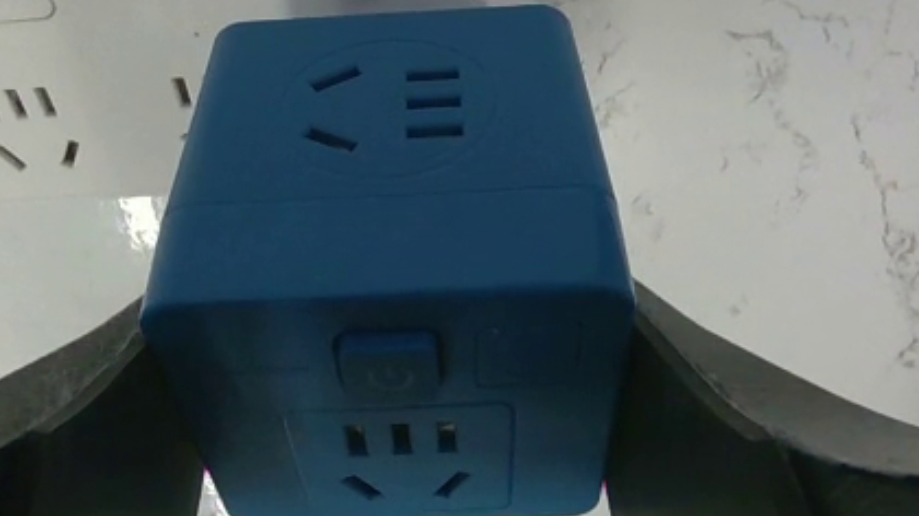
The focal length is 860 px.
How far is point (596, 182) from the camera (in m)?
0.110
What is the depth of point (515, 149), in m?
0.114
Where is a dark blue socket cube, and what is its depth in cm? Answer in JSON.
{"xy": [388, 302], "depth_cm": 9.9}
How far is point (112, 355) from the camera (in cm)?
10.0
